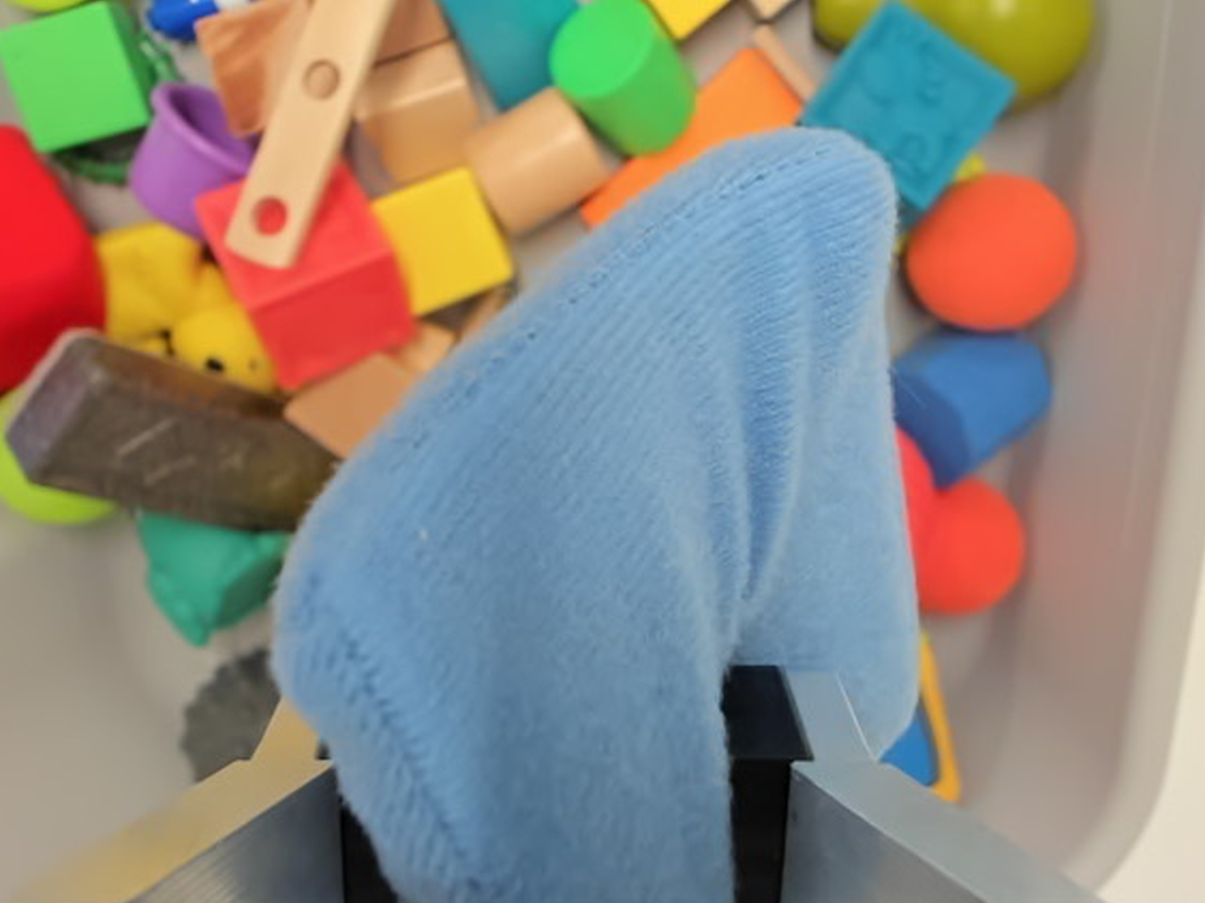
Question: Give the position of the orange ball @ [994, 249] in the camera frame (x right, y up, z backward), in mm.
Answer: (141, 60, -397)

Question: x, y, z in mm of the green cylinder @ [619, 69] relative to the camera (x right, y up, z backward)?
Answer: (4, 123, -389)

